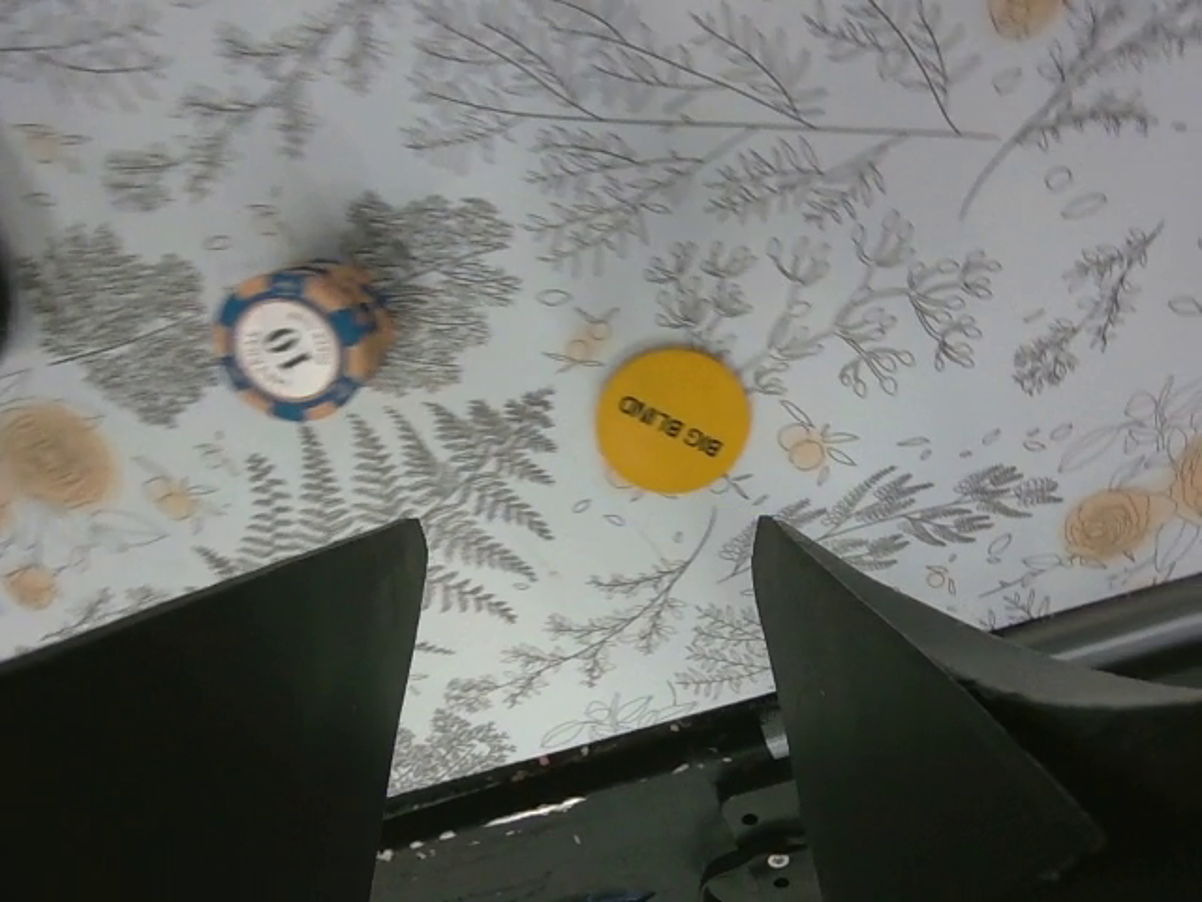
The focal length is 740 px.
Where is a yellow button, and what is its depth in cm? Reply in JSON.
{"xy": [673, 414], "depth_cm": 23.0}
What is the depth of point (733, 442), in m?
0.232
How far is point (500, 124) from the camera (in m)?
0.199
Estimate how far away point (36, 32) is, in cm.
19.4
